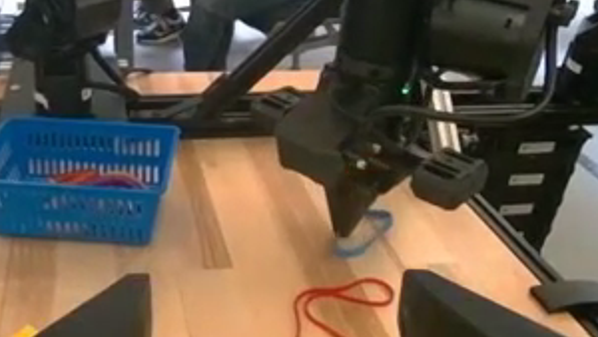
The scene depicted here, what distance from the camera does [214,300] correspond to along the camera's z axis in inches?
17.77

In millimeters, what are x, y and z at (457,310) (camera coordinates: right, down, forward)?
(21, 20, 91)

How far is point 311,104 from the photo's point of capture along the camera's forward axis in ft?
1.589

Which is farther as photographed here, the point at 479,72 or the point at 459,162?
the point at 459,162

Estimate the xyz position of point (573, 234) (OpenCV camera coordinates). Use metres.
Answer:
(0.903, 0.222, 2.257)

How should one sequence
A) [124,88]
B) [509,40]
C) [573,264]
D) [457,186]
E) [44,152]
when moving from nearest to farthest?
1. [509,40]
2. [457,186]
3. [44,152]
4. [124,88]
5. [573,264]

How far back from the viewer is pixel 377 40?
43.7 centimetres

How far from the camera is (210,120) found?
674 millimetres

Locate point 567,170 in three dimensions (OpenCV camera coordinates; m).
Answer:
(0.318, 0.003, 0.814)

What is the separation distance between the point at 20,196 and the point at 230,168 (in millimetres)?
215

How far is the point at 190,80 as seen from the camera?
0.805 metres

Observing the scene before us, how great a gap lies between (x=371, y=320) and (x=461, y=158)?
0.131 m

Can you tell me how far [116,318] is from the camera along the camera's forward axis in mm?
82

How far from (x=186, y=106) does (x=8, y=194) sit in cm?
24.9

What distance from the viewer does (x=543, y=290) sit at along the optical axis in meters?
0.498

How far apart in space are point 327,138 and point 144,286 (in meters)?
0.372

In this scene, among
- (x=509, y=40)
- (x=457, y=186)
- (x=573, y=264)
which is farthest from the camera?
(x=573, y=264)

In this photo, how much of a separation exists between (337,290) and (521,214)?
0.433 metres

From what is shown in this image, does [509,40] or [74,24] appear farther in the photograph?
[74,24]

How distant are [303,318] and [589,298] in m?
0.211

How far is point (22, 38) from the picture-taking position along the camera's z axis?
22.87 inches

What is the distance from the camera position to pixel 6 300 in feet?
1.391

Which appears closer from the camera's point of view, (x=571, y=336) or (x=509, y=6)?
(x=509, y=6)
